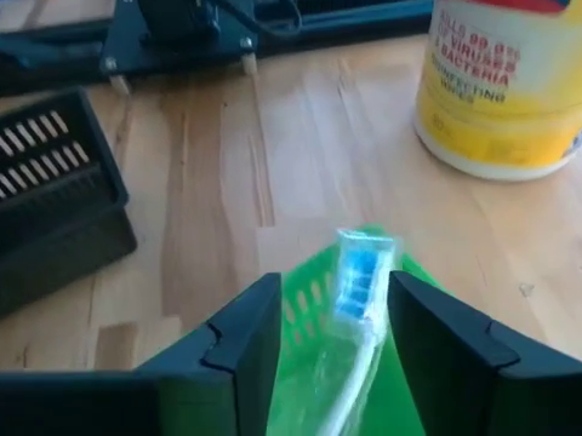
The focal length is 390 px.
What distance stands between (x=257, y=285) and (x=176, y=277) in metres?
0.140

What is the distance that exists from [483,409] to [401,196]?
18.7cm

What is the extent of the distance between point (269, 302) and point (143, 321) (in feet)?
0.486

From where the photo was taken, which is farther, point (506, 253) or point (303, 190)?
point (303, 190)

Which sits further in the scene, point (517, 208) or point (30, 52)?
point (30, 52)

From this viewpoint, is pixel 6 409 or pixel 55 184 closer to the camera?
pixel 6 409

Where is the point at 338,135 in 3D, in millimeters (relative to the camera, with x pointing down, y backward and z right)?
(-58, -275, 34)

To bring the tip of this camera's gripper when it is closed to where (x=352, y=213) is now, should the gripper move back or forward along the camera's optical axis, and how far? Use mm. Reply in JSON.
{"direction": "forward", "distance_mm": 126}

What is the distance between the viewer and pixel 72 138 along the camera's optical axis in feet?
0.827

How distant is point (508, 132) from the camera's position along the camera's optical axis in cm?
20.9

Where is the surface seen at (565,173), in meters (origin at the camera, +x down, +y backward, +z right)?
(-0.028, -0.237, 0.171)

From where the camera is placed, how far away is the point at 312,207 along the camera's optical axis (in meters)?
0.240

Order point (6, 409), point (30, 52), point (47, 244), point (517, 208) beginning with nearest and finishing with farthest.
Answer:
point (6, 409) → point (47, 244) → point (517, 208) → point (30, 52)

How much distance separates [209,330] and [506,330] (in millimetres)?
54

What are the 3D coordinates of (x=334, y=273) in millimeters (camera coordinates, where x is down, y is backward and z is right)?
(22, -159, 18)

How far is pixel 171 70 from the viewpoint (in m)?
0.311

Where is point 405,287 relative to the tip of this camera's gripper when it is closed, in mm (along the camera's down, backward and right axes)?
(-2, 17, 13)

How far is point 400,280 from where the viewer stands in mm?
97

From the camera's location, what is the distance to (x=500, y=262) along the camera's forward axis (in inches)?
8.16

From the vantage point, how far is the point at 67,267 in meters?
0.211

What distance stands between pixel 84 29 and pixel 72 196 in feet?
0.600

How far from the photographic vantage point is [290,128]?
283 millimetres

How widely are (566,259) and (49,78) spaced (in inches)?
15.40

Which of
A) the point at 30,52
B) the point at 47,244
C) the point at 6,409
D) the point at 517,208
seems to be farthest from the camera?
the point at 30,52

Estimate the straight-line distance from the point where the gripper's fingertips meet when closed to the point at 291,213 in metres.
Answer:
0.132

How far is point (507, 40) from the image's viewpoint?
0.175 m

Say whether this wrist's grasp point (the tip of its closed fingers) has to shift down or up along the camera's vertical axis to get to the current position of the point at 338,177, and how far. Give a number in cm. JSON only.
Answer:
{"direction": "up", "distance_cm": 4.5}
